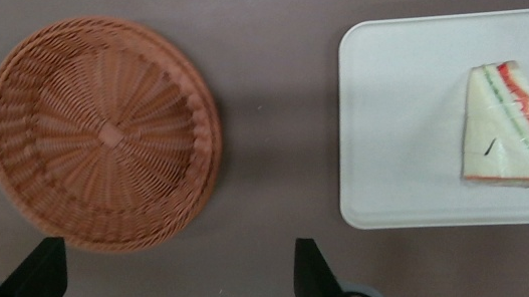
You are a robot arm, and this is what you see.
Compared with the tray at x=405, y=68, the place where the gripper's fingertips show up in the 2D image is lower.
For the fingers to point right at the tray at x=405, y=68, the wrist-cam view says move up.
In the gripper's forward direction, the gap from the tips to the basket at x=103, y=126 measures 0.35 m.
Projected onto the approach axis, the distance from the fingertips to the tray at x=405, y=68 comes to 0.32 m.
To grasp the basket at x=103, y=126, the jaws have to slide left.
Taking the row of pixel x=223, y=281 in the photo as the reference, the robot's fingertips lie above it.
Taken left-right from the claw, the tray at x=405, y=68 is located 0.25 m right.
